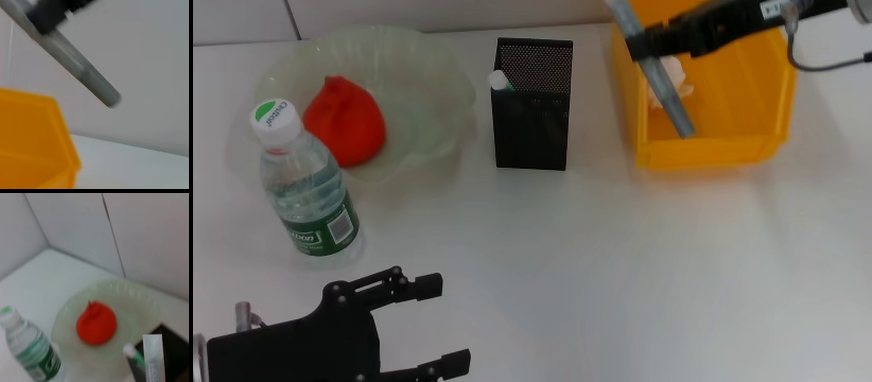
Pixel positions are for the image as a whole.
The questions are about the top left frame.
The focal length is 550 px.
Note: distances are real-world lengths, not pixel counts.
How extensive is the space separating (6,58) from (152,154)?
11.17 inches

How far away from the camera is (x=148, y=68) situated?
83.4 centimetres

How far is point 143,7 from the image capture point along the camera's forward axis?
2.703ft

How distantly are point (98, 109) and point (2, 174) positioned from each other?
0.335m

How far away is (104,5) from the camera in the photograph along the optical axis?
84.1 cm

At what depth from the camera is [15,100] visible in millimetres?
536

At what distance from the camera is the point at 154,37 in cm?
82.5

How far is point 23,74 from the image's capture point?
0.899 meters

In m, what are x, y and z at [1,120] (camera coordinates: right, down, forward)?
(-0.089, 0.026, 0.544)

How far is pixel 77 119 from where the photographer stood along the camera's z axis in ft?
2.886

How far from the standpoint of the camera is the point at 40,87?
0.892 meters

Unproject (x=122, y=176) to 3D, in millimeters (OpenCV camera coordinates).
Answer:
(36, 104, 699)

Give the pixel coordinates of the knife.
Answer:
(54, 45)

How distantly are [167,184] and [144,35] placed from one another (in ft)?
0.818

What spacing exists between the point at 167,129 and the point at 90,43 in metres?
0.177
